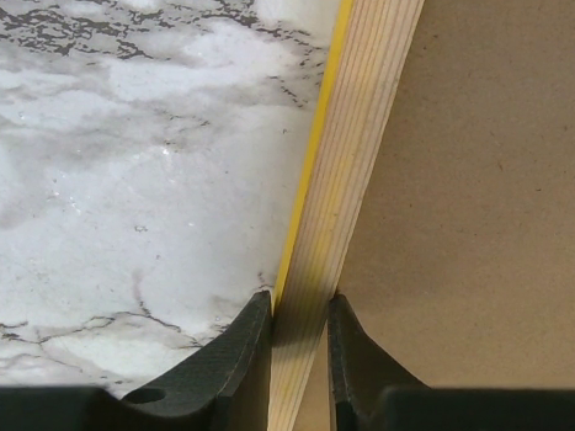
Operator: How far back from the lens is the spot at (565,189)?
A: 13 cm
B: 7 cm
C: 25 cm
D: 4 cm
Robot: A
Operator: Tell me the distance between the spot at (117,150) and the spot at (41,377).
A: 10 cm
B: 14 cm
Robot: A
Operator: Determine the distance from the spot at (555,182) to the spot at (243,19).
A: 9 cm
B: 15 cm
C: 25 cm
D: 6 cm
Robot: A
Operator: Depth of the spot at (41,377) from the viewer?
A: 29 cm
B: 18 cm
Robot: B
Operator: Of the two, the spot at (73,255) and the spot at (555,182), which one is farther back?
A: the spot at (555,182)
B: the spot at (73,255)
Robot: B
Operator: does the spot at (221,36) exceed 20 cm in distance from the camera
A: No
B: Yes
Robot: A
Operator: The spot at (221,36) is how far from the spot at (565,189)?
A: 10 cm
B: 3 cm
C: 6 cm
D: 2 cm
Robot: A
